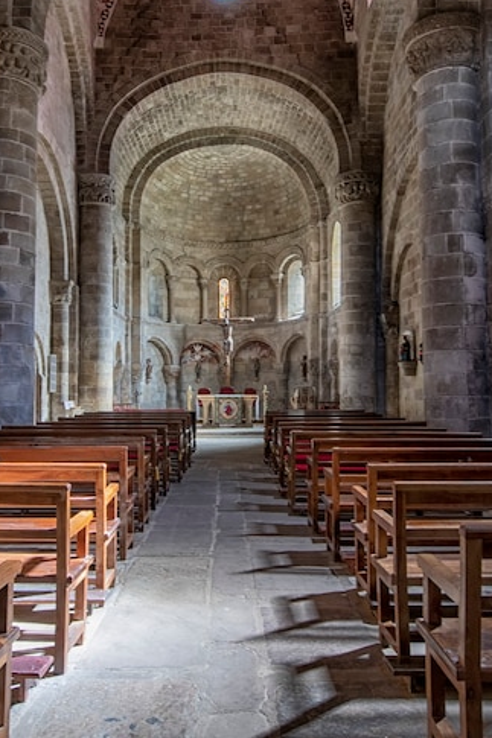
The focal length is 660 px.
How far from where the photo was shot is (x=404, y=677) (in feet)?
10.7

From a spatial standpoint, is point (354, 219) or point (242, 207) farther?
point (242, 207)

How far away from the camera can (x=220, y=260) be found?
27.5 meters

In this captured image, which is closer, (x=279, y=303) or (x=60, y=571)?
(x=60, y=571)

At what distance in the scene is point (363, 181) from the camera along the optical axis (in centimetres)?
1697

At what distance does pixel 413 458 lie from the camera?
5348mm

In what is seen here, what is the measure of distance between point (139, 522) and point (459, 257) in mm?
5925

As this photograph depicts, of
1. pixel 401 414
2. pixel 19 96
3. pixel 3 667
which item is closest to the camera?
pixel 3 667

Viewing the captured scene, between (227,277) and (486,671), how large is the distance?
25863 millimetres

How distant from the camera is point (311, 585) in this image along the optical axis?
4.81 meters

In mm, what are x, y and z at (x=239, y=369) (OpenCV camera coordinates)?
(-257, -9, 27190)

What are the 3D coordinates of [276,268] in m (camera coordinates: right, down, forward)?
(1.22, -4.03, 26.41)

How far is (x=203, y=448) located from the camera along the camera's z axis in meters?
15.9

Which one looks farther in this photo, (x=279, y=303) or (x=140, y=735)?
(x=279, y=303)

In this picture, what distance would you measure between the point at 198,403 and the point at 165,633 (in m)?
21.1

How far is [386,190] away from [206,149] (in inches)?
397

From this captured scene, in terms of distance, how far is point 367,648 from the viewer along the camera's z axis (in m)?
3.66

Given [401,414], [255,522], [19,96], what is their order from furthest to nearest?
[401,414] → [19,96] → [255,522]

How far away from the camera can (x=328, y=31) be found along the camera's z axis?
17.4 metres

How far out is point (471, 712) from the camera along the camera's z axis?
2.27 m

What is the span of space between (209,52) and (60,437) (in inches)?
542

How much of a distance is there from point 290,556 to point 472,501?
2818 millimetres

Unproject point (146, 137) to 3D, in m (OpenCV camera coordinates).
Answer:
(-3.21, -7.51, 21.07)
